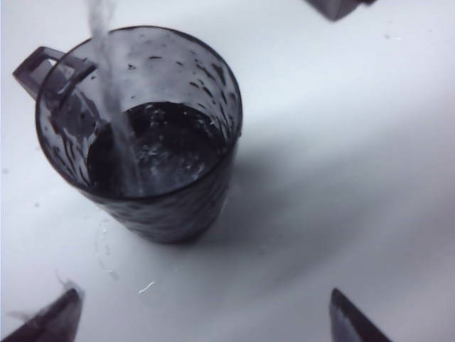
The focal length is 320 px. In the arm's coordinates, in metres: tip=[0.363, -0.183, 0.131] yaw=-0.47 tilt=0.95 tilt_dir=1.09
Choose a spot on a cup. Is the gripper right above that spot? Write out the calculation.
Cup: pixel (165, 70)
Going straight down, the gripper lands at: (211, 314)
Offset right in the picture ≈ -0.025 m
Offset up in the picture ≈ 0.103 m
Picture right, in the arm's axes = (cos(yaw), sin(yaw)) = (cos(-0.47), sin(-0.47)) = (0.892, -0.453)
Picture up, in the arm's axes = (-sin(yaw), cos(yaw)) = (0.453, 0.892)
Move = offset right × picture right + offset up × picture up = -0.025 × (0.892, -0.453) + 0.103 × (0.453, 0.892) = (0.024, 0.103) m
Goal = tip + move = (0.363, -0.183) + (0.024, 0.103) = (0.387, -0.080) m
Length of the move = √(0.024² + 0.103²) = 0.106 m
Lined up (within 0.02 m)? 0.106 ≥ 0.02, so no
